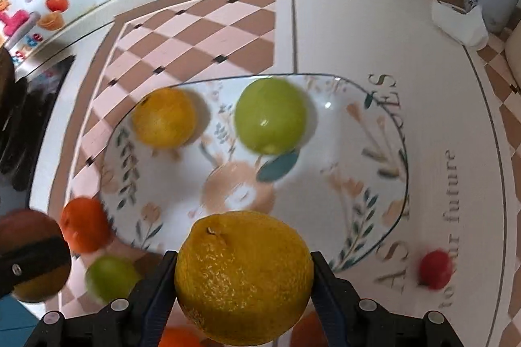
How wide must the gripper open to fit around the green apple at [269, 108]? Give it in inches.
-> 2 in
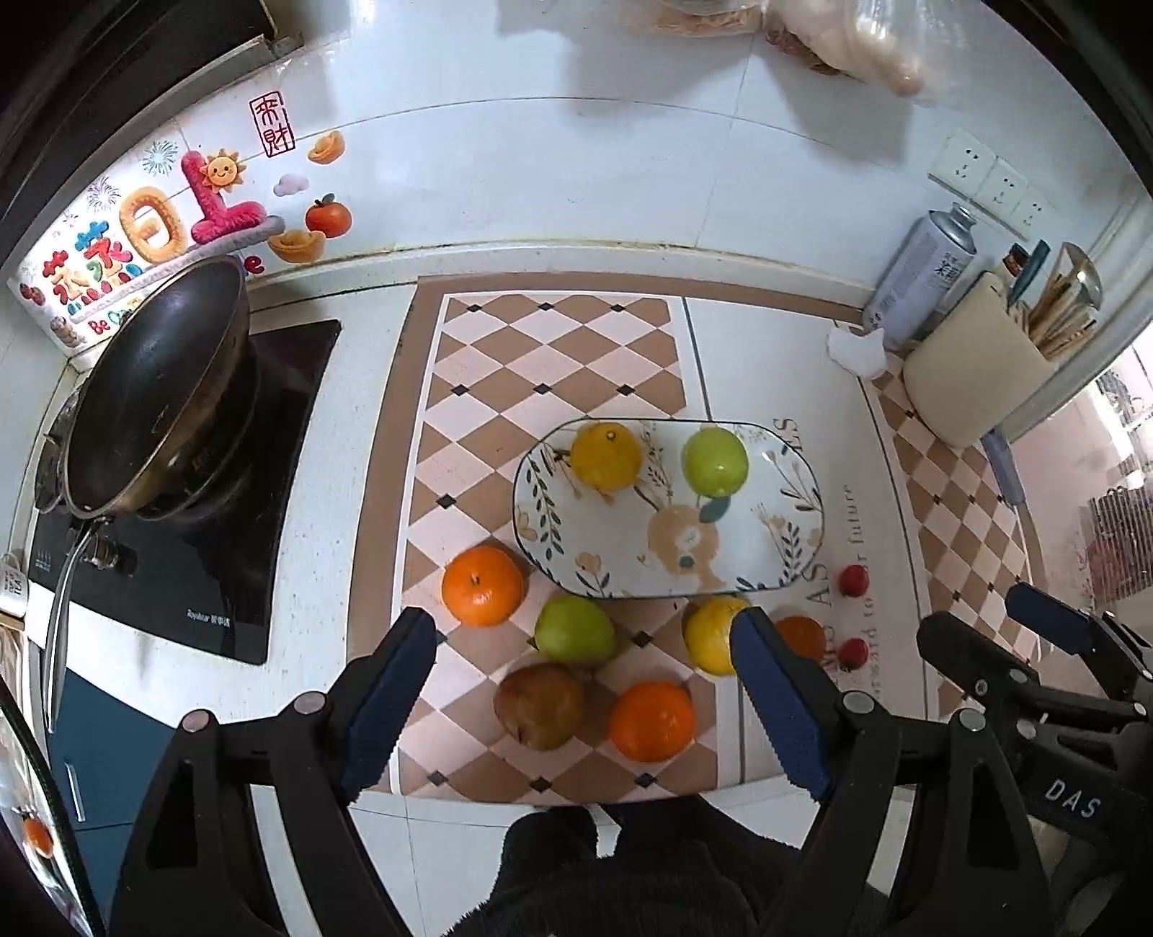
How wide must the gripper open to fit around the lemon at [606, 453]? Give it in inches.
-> 2 in
